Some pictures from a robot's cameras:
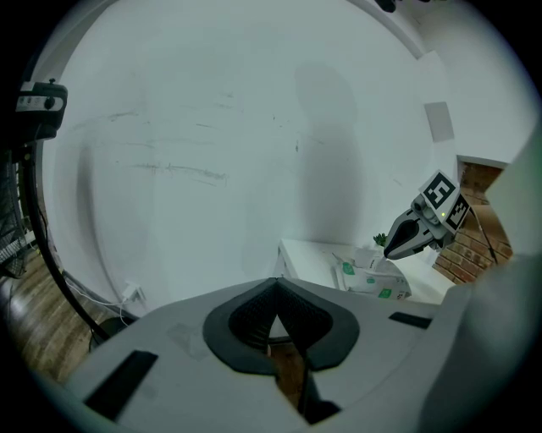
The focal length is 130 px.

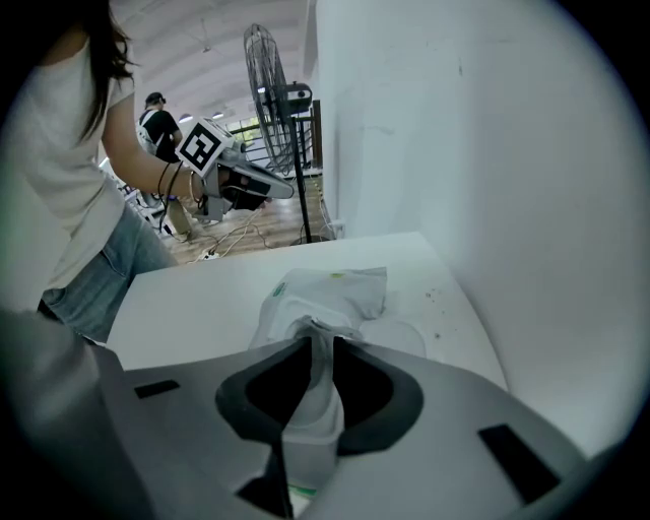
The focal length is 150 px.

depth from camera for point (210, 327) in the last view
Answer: Approx. 155 millimetres.
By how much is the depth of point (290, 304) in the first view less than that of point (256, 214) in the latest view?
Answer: 1473 millimetres.
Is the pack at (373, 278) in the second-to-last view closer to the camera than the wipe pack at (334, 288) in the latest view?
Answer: No.
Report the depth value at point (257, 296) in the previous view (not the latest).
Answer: Approx. 71 millimetres.
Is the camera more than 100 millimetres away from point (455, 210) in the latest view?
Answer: Yes.
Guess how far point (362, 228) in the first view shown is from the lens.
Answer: Approx. 414 millimetres.
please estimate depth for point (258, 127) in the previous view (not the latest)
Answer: Approx. 268 millimetres.
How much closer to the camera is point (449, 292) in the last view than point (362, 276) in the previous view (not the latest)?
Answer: 28 millimetres.
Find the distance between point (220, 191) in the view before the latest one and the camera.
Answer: Approx. 297 millimetres.
